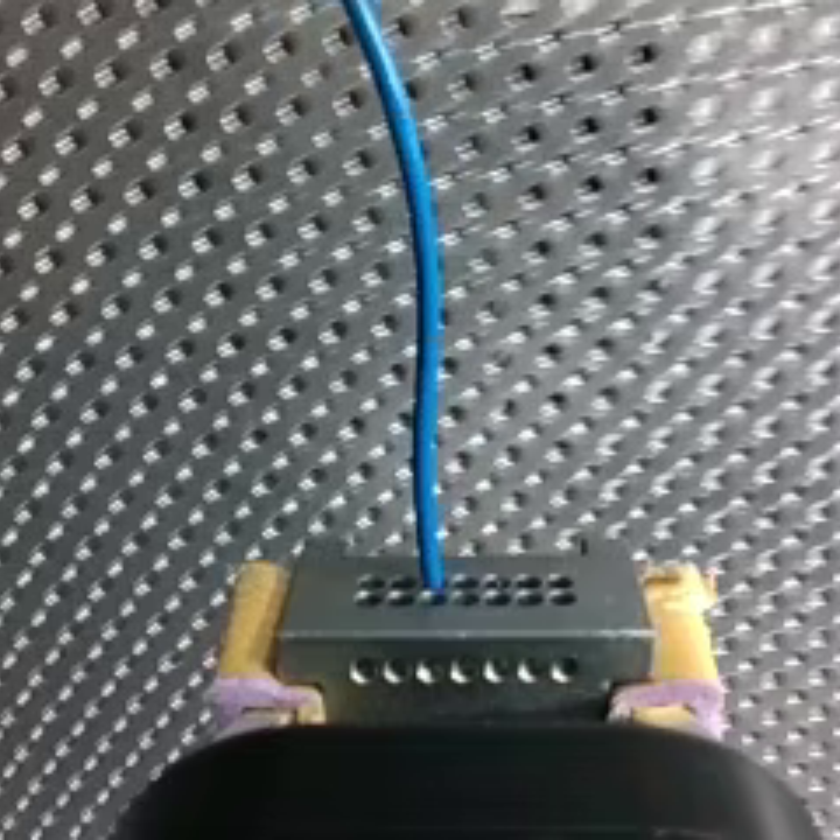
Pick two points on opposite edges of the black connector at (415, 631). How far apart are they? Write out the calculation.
Real size: about 4.0 cm
Endpoints: (274, 631), (649, 631)
Size in the image = 649 - 274 = 375 px
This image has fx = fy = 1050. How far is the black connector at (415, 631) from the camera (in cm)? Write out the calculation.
Depth = focal length * real size / size in the image = 1050 * 4.0 / 375 = 11.2 cm
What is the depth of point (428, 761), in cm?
8.0
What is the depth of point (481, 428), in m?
0.414
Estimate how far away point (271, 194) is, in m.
0.378
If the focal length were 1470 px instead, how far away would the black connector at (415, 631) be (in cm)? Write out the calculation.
Depth = focal length * real size / size in the image = 1470 * 4.0 / 375 = 15.7 cm
